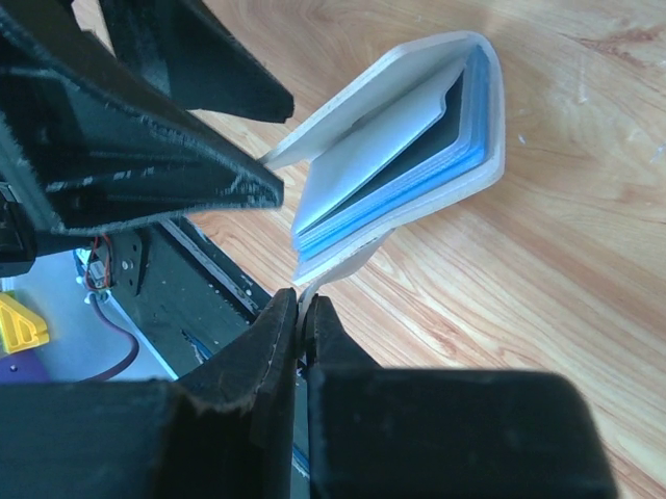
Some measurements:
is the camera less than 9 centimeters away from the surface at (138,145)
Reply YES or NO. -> NO
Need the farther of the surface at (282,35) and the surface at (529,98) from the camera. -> surface at (282,35)
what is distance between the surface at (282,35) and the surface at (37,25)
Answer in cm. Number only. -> 16.0
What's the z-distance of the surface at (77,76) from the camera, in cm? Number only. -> 11.3
